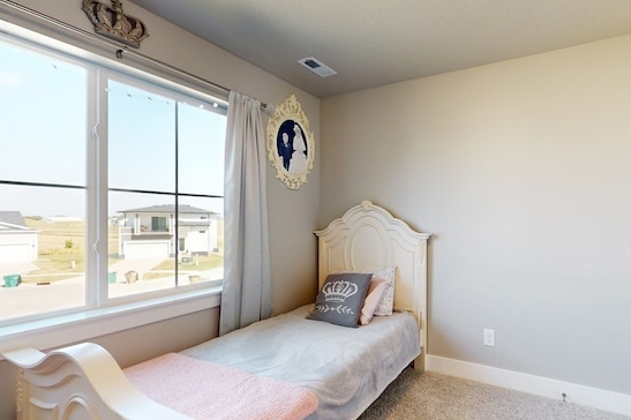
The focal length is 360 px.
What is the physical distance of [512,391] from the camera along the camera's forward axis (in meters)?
2.36

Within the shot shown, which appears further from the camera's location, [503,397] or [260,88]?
[260,88]

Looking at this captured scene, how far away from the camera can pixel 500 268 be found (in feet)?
8.21

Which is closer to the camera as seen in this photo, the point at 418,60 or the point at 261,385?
the point at 261,385

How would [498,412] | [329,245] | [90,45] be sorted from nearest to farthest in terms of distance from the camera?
[90,45]
[498,412]
[329,245]

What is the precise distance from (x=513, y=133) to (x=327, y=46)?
4.70 feet

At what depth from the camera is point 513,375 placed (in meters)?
2.42

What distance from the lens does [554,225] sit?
7.64 ft

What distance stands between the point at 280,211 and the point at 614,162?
7.52 feet

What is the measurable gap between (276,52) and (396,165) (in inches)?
50.1

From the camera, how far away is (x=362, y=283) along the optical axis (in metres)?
2.60

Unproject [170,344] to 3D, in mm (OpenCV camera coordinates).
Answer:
(-823, 766, 2040)

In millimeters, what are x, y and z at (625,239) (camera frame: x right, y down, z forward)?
(1915, 182, 2112)

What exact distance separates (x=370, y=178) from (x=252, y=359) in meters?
1.83

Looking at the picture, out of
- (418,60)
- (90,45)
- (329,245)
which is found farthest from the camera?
(329,245)

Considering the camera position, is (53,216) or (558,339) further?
(558,339)

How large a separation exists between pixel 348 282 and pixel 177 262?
3.95 ft

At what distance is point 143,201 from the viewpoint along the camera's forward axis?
2074mm

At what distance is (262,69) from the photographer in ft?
8.97

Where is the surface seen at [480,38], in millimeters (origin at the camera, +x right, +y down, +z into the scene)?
(1031, -1066, 2210)

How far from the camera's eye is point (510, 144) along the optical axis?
2.49 m

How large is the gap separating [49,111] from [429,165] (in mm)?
2403

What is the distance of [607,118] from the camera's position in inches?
86.0
